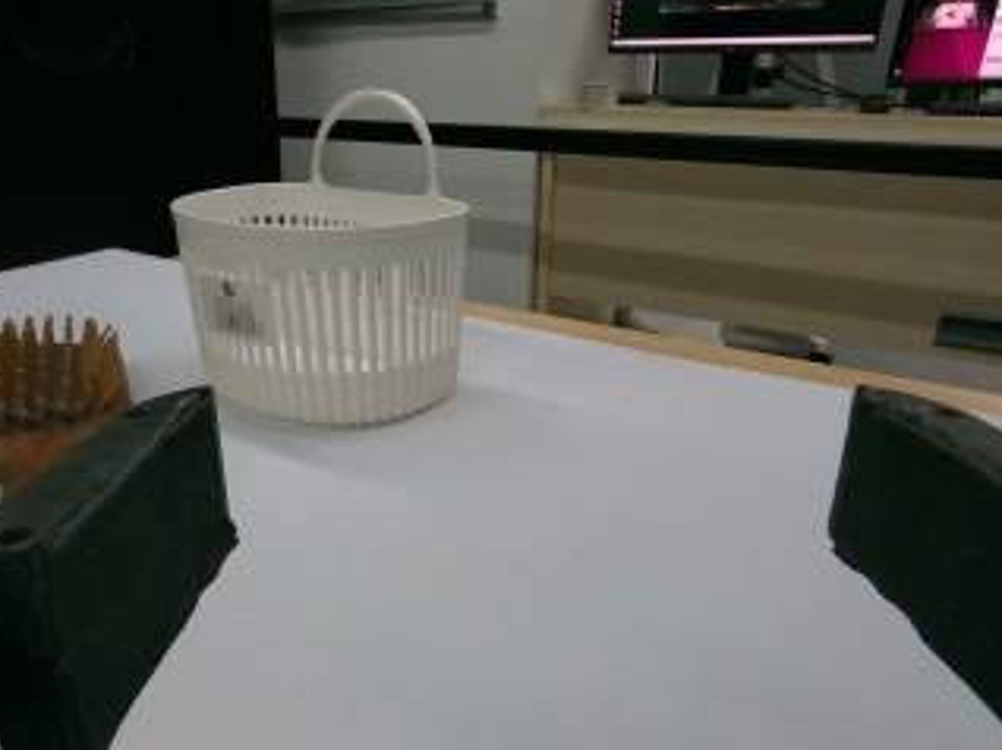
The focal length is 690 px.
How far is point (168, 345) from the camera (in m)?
0.449
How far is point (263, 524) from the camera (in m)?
0.267
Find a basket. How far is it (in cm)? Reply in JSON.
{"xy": [322, 266], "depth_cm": 30.5}
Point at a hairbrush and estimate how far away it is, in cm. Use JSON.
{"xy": [26, 382], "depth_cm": 31.4}
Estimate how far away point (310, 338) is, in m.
0.320
